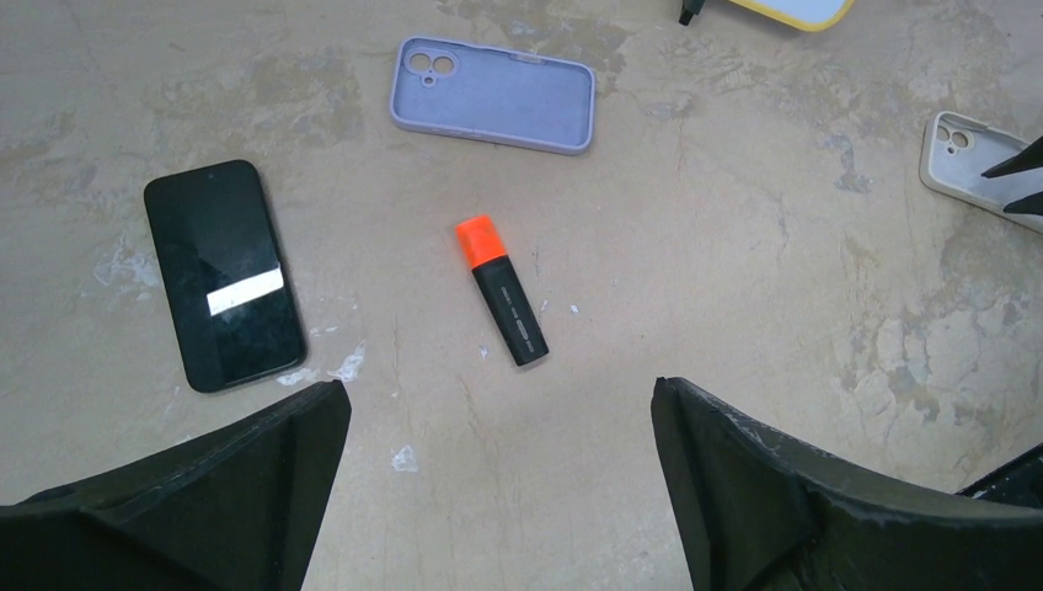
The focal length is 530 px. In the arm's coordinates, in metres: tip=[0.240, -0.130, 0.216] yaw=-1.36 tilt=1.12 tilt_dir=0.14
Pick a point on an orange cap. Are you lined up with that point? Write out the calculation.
Orange cap: pixel (476, 233)
Spot straight below the gripper: (471, 426)
Error right in the picture ≈ -0.001 m
Error up in the picture ≈ 0.127 m
Picture right, in the arm's axes = (cos(yaw), sin(yaw)) = (cos(-1.36), sin(-1.36)) = (0.209, -0.978)
Picture up, in the arm's axes = (-sin(yaw), cos(yaw)) = (0.978, 0.209)
Move = error right * picture right + error up * picture up = -0.001 * (0.209, -0.978) + 0.127 * (0.978, 0.209) = (0.124, 0.028) m
New position = tip + move = (0.240, -0.130) + (0.124, 0.028) = (0.364, -0.102) m
Length of the move = sqrt(0.124^2 + 0.028^2) = 0.127 m
Lined up (within 0.02 m)? 0.127 >= 0.02, so no
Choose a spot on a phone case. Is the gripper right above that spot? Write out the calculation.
Phone case: pixel (483, 92)
Spot straight below the gripper: (471, 426)
Error right in the picture ≈ 0.001 m
Error up in the picture ≈ 0.246 m
Picture right, in the arm's axes = (cos(yaw), sin(yaw)) = (cos(-1.36), sin(-1.36)) = (0.209, -0.978)
Picture up, in the arm's axes = (-sin(yaw), cos(yaw)) = (0.978, 0.209)
Move = error right * picture right + error up * picture up = 0.001 * (0.209, -0.978) + 0.246 * (0.978, 0.209) = (0.241, 0.050) m
New position = tip + move = (0.240, -0.130) + (0.241, 0.050) = (0.481, -0.080) m
Length of the move = sqrt(0.241^2 + 0.050^2) = 0.246 m
Lined up (within 0.02 m)? 0.246 >= 0.02, so no
